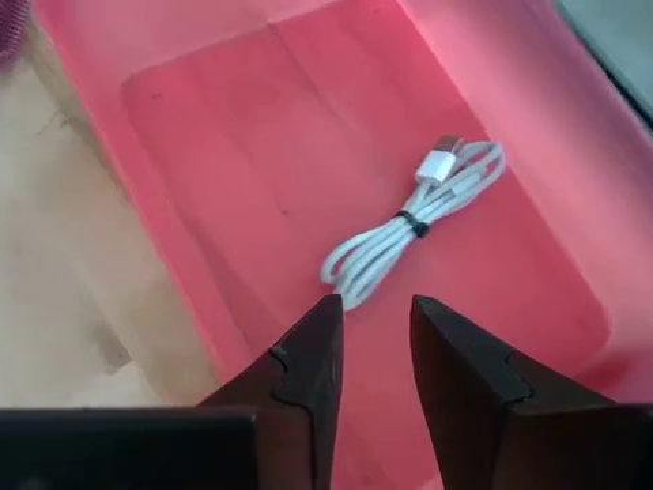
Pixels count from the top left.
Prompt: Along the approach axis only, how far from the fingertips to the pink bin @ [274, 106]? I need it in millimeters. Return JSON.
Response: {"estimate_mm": 137}

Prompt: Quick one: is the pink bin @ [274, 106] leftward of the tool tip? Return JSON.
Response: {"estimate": true}

